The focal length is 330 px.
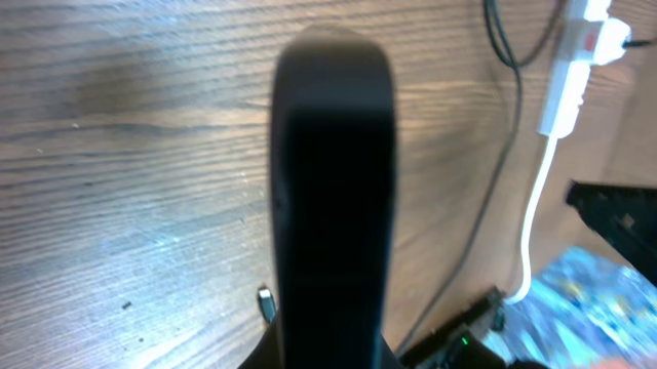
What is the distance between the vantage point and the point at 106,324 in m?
0.210

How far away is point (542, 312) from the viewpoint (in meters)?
0.940

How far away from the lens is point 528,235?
0.592m

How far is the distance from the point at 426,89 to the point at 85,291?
0.305 meters

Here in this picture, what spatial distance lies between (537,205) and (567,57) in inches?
10.45

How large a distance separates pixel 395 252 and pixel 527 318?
0.799 metres

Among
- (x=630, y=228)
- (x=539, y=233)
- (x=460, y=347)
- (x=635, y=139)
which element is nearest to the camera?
(x=630, y=228)

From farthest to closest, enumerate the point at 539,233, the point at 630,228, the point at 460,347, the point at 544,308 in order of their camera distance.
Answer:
the point at 544,308, the point at 539,233, the point at 460,347, the point at 630,228

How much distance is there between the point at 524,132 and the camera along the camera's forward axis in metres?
0.462

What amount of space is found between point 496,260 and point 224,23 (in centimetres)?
55.4

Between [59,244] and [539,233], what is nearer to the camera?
[59,244]

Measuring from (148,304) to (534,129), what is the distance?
516 mm

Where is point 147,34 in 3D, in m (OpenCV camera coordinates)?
(-0.094, -0.078, 0.171)

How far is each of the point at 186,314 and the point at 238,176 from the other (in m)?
0.109

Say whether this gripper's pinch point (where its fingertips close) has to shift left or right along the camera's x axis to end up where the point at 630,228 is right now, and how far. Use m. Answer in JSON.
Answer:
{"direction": "right", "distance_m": 0.244}

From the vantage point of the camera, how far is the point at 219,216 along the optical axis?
231 mm

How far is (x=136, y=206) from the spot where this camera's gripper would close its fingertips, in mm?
153

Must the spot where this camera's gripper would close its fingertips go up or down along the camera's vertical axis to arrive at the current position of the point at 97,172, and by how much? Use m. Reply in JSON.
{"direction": "up", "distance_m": 0.041}

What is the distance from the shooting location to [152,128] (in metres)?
0.187

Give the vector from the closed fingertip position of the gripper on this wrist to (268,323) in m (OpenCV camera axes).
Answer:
(-0.053, 0.088, 0.199)

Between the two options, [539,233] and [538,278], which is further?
[538,278]

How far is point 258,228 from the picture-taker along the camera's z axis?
253mm

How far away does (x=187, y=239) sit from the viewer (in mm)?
223

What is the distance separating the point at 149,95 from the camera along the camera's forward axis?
181mm

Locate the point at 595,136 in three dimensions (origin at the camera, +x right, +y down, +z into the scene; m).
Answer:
(0.535, -0.098, 0.662)

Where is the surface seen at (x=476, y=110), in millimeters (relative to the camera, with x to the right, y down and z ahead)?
(166, -85, 373)

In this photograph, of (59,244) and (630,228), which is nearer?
(59,244)
